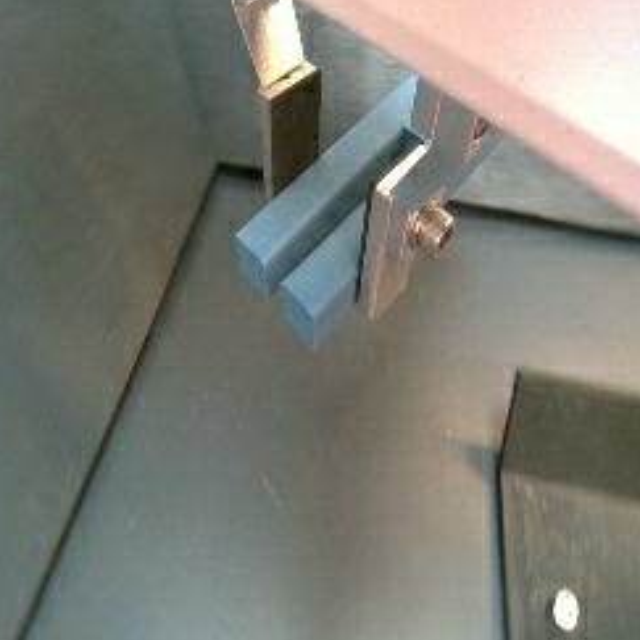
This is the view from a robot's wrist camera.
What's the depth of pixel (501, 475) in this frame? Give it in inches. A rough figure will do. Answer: roughly 8 inches
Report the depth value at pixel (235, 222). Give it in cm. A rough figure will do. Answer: roughly 30 centimetres
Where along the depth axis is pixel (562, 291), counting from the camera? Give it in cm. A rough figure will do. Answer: roughly 28 centimetres
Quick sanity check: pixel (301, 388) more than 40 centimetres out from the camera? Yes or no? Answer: no
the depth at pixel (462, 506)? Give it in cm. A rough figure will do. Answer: roughly 21 centimetres
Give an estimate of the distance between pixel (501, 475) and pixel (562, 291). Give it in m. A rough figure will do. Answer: roughly 0.12 metres
